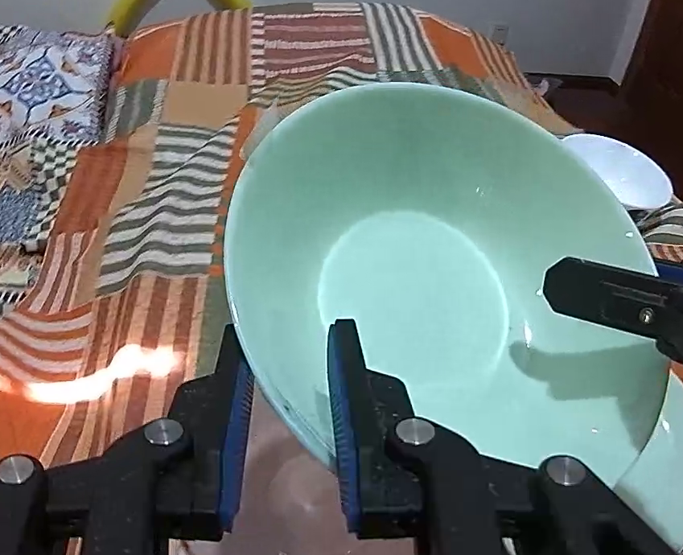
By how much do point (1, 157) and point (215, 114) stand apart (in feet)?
1.003

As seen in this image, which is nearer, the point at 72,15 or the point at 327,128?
the point at 327,128

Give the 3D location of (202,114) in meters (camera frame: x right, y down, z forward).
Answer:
(-0.182, -0.212, 0.605)

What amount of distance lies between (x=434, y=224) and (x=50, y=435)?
0.303 meters

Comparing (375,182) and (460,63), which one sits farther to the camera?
(460,63)

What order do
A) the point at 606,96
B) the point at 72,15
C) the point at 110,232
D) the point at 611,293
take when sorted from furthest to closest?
1. the point at 606,96
2. the point at 72,15
3. the point at 110,232
4. the point at 611,293

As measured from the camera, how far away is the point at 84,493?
0.067m

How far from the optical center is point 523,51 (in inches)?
74.89

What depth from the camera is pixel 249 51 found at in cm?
71.5

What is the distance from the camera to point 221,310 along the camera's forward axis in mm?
368

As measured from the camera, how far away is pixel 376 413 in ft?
0.291

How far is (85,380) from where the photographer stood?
346 millimetres

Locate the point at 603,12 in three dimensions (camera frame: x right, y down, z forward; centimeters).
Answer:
(129.0, -119.8, 186.8)

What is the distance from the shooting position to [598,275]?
0.453 feet

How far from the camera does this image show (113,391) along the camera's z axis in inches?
12.19

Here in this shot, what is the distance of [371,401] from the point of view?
91 mm

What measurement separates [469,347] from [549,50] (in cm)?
226.0

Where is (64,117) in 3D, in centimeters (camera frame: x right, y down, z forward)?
(-38.8, -21.7, 58.9)

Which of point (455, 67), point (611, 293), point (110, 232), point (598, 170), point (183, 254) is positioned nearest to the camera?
point (611, 293)

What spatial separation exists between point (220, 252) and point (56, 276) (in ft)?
0.634

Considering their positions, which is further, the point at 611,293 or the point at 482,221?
the point at 482,221

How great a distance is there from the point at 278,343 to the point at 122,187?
476 mm

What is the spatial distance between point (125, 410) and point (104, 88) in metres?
0.554
